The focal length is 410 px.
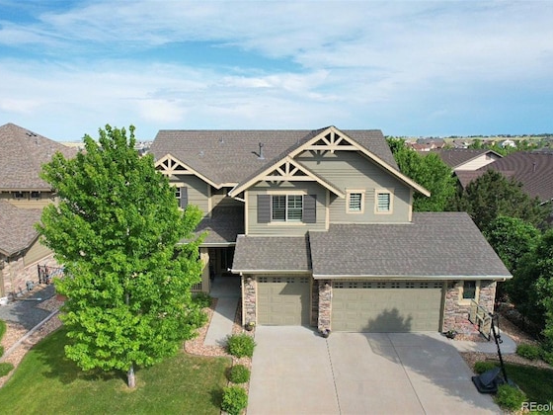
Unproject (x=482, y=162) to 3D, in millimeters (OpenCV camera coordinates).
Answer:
(32445, -7087, 64445)

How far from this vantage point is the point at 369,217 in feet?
61.8

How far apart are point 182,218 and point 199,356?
5.44 meters

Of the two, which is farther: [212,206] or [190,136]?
[190,136]

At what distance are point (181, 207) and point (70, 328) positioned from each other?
30.2 ft

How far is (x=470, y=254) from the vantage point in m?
16.4

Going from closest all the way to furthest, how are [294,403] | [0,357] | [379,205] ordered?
[294,403] → [0,357] → [379,205]

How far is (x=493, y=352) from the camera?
14834 millimetres

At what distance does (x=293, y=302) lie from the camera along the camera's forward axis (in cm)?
1656

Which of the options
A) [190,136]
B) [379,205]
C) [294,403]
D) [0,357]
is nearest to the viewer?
[294,403]

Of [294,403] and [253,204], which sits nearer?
[294,403]

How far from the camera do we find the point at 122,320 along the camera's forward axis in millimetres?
10945

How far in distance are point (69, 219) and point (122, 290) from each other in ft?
7.87

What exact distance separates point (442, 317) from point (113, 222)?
12728 millimetres

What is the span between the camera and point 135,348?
36.1 ft

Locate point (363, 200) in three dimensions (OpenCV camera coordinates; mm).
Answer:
(4020, -342, 18728)

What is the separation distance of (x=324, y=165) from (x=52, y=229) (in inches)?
457

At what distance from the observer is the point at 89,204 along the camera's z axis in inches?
437

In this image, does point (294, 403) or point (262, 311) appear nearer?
point (294, 403)

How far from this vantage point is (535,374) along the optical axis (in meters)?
13.5

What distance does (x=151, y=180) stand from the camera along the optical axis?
11.7 m

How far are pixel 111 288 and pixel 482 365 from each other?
11961 mm

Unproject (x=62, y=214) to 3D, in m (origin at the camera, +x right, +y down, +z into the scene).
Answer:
(-5.98, 0.21, 11.23)
